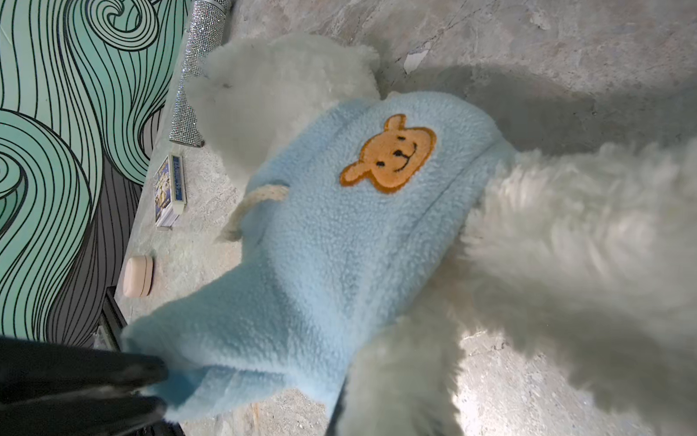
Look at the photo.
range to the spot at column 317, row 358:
4.1in
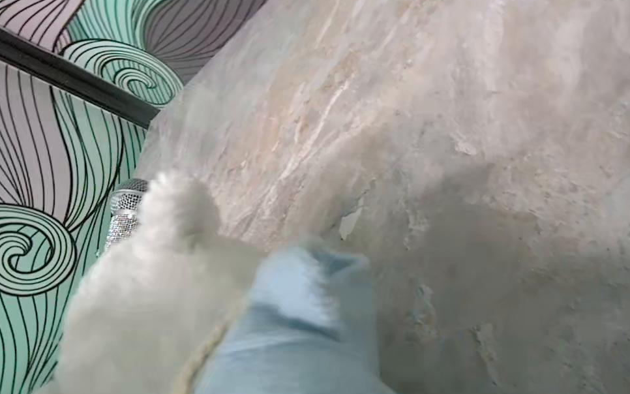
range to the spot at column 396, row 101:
10.4in
